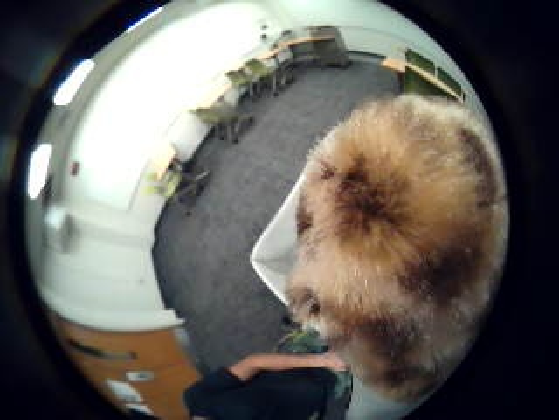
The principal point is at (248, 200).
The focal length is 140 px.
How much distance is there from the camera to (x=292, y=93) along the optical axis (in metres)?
1.763

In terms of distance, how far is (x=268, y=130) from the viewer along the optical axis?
170.6cm

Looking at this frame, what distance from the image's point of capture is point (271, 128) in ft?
5.545
